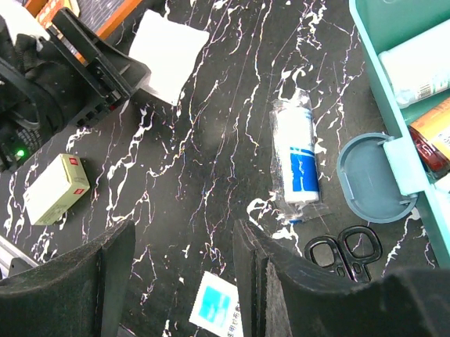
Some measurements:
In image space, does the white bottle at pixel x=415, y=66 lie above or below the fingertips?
above
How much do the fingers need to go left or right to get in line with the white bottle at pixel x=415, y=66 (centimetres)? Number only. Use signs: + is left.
-15.8
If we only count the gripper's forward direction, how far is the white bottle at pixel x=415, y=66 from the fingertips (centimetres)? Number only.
11.4
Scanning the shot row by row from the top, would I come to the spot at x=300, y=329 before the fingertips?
no
